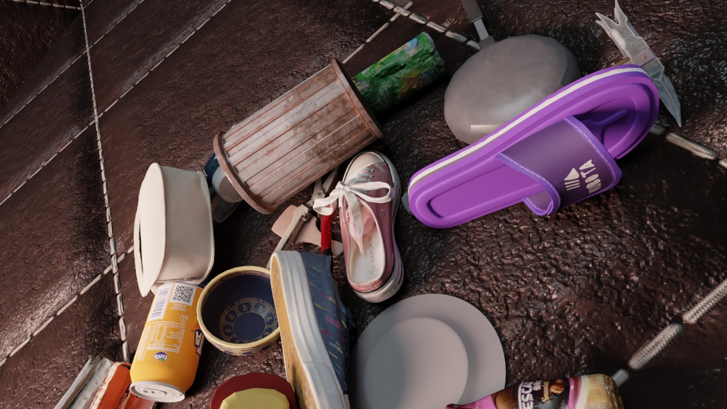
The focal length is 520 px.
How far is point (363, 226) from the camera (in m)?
0.60
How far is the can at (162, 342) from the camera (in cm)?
69.1
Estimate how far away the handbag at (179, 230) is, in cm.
80.4
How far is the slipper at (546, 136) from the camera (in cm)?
52.7
